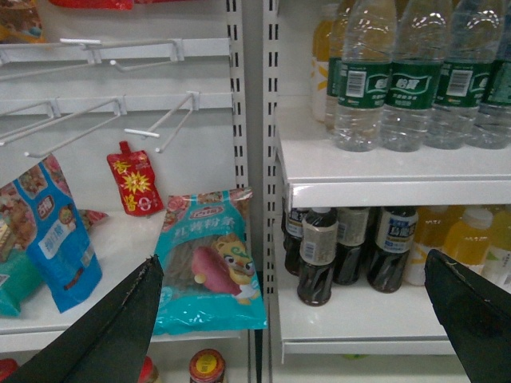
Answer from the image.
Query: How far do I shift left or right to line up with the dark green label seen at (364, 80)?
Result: 124 mm right.
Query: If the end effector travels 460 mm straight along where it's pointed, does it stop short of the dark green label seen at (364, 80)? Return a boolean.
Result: False
